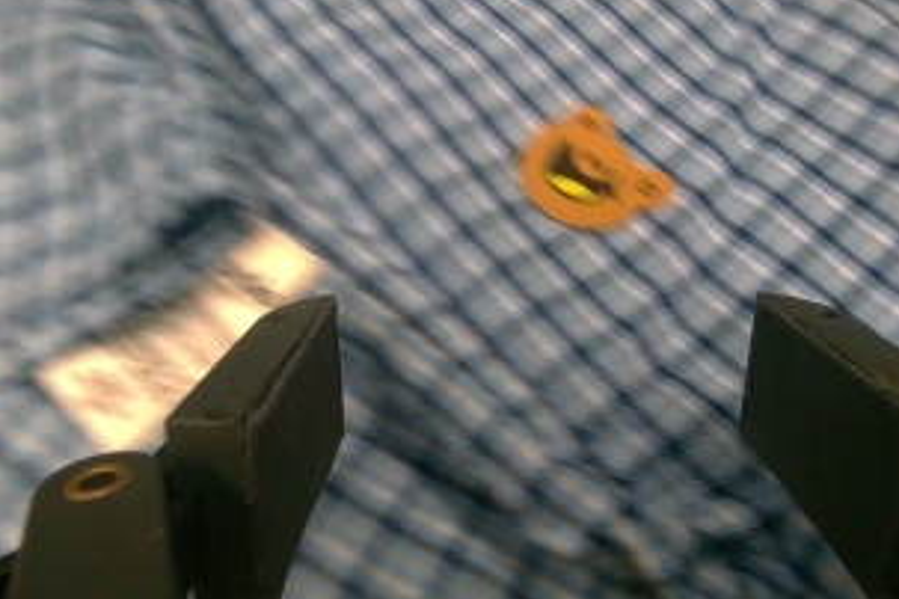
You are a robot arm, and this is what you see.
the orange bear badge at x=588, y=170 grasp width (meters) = 0.028
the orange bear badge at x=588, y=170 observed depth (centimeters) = 14.0
